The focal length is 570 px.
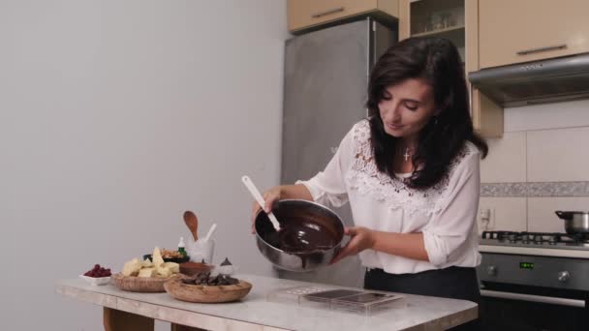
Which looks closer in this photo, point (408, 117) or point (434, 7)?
point (408, 117)

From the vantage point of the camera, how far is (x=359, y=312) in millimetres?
1042

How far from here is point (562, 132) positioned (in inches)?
102

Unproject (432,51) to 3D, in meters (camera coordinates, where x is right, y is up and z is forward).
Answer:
(0.31, 0.25, 1.29)

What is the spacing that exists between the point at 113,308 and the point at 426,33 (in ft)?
6.90

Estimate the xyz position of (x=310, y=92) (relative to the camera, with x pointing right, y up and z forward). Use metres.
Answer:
(0.08, 0.37, 2.94)

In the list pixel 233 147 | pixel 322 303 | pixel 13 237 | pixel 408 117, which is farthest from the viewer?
pixel 233 147

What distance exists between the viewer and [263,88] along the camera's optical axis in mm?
2953

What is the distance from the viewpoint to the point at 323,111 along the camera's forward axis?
2.87m

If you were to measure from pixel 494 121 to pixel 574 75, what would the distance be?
0.48 meters

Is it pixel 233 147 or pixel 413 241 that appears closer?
pixel 413 241

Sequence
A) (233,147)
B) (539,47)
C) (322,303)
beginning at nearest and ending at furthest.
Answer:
(322,303)
(539,47)
(233,147)

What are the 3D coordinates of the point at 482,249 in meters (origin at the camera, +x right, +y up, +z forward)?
(0.73, -0.33, 2.23)

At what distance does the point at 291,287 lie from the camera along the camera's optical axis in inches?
51.1

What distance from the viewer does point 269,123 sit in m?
2.98

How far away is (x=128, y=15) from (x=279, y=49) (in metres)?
0.95

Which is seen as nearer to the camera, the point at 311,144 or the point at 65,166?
the point at 65,166

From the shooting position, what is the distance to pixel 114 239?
2252 millimetres

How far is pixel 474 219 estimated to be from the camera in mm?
1332

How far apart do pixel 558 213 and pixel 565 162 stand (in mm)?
322

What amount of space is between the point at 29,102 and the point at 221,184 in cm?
95

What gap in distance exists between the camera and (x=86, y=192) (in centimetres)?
216

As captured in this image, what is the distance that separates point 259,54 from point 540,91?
53.1 inches
